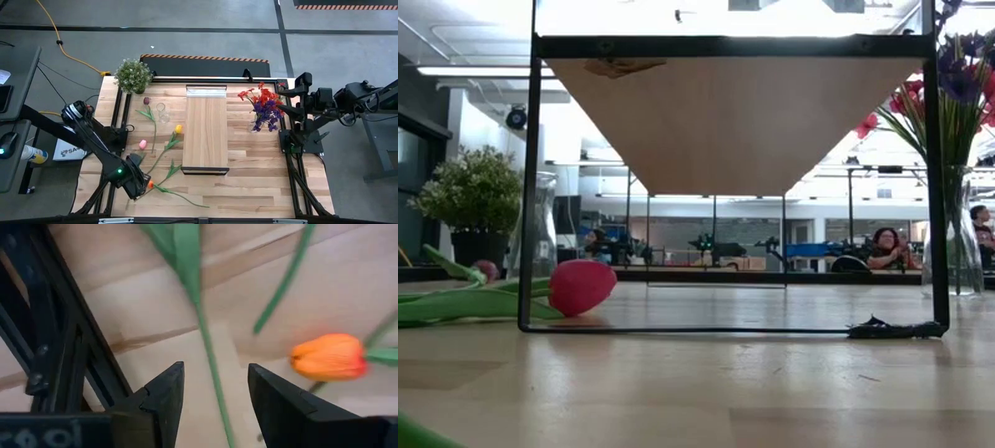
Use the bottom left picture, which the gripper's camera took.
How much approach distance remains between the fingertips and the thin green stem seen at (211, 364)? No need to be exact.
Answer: Still 6 centimeters.
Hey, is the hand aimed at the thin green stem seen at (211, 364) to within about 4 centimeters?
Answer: Yes.
